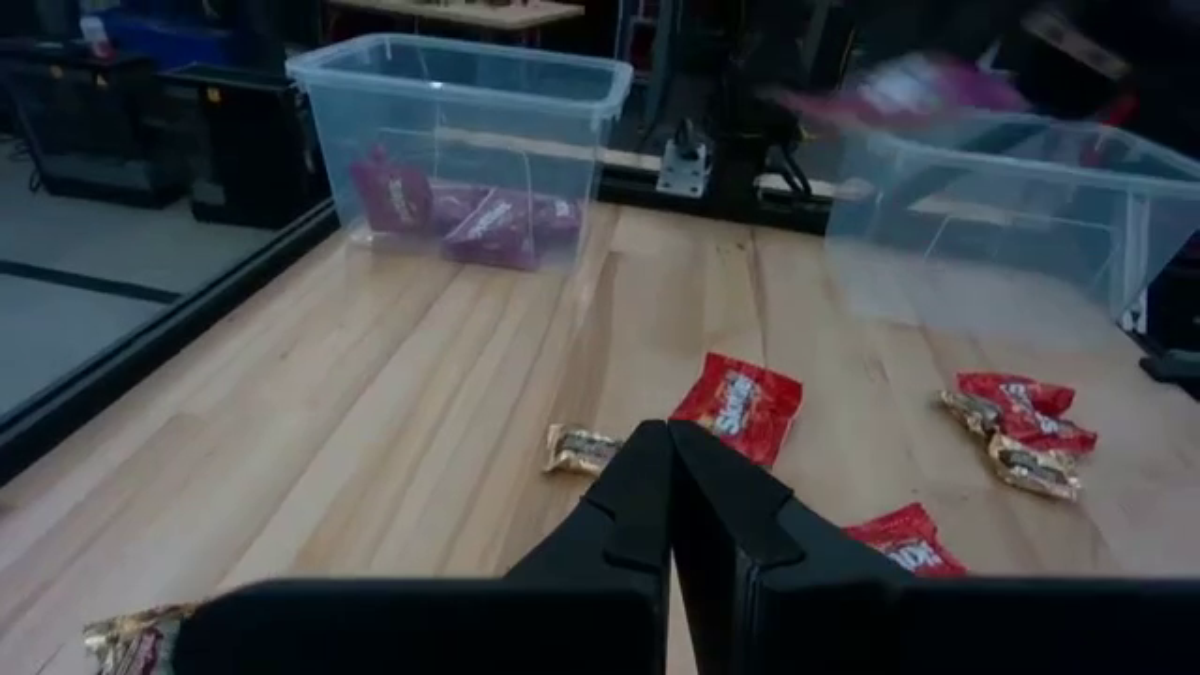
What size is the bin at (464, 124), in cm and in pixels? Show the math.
True size ~ 22.1 cm
Edges: (320, 133), (597, 168)
Apparent size = sqrt((597 - 320)**2 + (168 - 133)**2) = 279 px
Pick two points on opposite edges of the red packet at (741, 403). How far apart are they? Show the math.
True size ~ 6.7 cm
Edges: (698, 379), (788, 429)
Apparent size = sqrt((788 - 698)**2 + (429 - 379)**2) = 103 px
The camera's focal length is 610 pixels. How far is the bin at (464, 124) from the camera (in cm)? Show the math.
Depth = focal length * true size / apparent size = 610 * 22.1 / 279 = 48.3 cm
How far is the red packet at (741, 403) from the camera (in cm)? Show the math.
Depth = focal length * true size / apparent size = 610 * 6.7 / 103 = 39.7 cm
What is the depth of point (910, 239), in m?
0.47
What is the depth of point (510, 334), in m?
0.45
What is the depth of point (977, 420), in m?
0.39
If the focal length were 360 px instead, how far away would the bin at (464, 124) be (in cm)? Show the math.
Depth = focal length * true size / apparent size = 360 * 22.1 / 279 = 28.5 cm
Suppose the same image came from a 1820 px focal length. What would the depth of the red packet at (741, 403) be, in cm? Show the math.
Depth = focal length * true size / apparent size = 1820 * 6.7 / 103 = 118.4 cm
